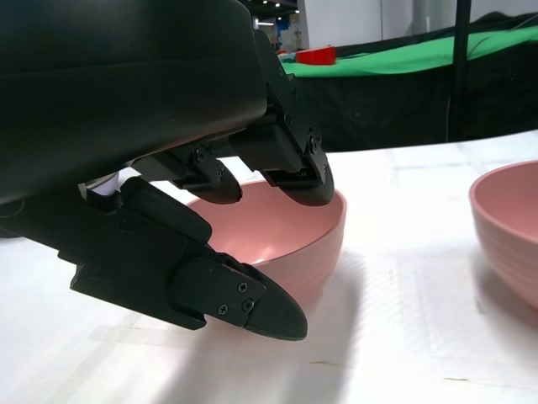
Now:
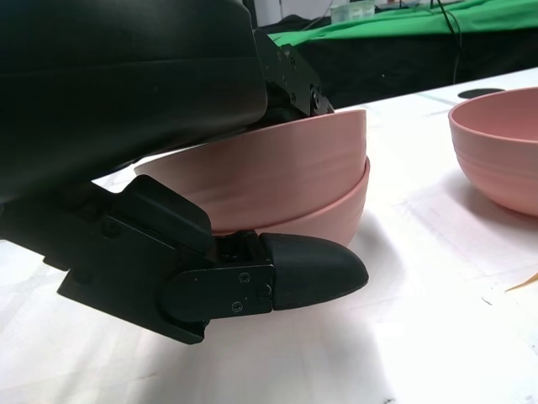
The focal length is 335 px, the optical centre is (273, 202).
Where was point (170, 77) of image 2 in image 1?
on the gripper
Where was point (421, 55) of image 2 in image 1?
out of view
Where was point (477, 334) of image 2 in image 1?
out of view
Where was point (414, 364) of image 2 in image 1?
out of view
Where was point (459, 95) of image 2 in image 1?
out of view
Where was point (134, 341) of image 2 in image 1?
[416, 334]
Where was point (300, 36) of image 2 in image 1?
[512, 35]
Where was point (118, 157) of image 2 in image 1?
on the gripper
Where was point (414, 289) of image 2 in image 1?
out of view
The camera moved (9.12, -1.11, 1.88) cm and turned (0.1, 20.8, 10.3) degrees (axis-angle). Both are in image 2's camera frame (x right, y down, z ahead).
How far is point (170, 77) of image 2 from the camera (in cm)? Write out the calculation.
In image 1: it moves with the camera, so can't triangulate
Estimated depth ≈ 6.5 cm
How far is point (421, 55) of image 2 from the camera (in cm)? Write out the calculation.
In image 1: out of view, so can't triangulate
Estimated depth ≈ 76.3 cm
